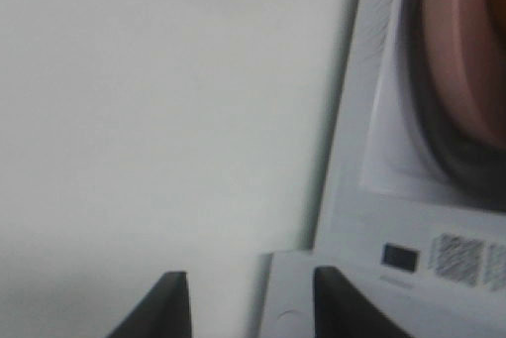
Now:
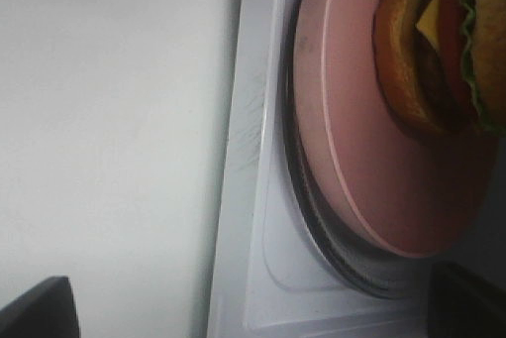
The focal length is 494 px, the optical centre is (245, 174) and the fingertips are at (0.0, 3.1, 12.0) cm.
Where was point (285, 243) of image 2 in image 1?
[395, 135]
